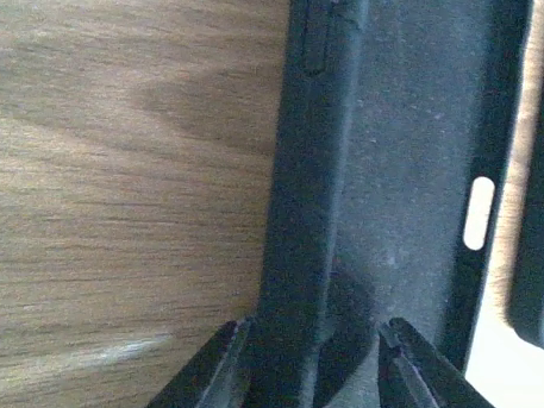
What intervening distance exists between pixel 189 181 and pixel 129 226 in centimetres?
1.3

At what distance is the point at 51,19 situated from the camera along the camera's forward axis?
0.231 feet

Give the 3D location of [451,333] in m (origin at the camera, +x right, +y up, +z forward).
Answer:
(0.048, -0.034, 0.121)

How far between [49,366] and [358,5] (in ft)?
0.26

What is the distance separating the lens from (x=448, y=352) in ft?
0.40

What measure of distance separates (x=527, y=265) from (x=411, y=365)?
90mm

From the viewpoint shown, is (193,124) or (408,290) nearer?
(193,124)

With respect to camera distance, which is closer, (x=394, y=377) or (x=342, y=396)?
(x=394, y=377)

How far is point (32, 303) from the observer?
0.258 ft

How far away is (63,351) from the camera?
83 millimetres

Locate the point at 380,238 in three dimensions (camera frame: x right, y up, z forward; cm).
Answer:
(2.3, -0.7, 10.0)

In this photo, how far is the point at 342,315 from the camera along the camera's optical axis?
98mm

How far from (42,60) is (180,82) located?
0.069 feet

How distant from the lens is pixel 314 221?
0.247 ft

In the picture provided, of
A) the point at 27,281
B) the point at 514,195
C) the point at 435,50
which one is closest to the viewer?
the point at 27,281

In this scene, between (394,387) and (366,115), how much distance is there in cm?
5.0

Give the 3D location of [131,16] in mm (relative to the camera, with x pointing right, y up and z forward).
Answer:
(-22, 30, 75)

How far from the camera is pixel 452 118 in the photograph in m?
0.11

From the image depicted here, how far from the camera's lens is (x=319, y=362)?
0.10 m

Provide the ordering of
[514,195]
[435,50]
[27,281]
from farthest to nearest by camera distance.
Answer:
[514,195]
[435,50]
[27,281]

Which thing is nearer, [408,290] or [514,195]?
[408,290]

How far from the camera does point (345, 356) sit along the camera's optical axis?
10.1 centimetres
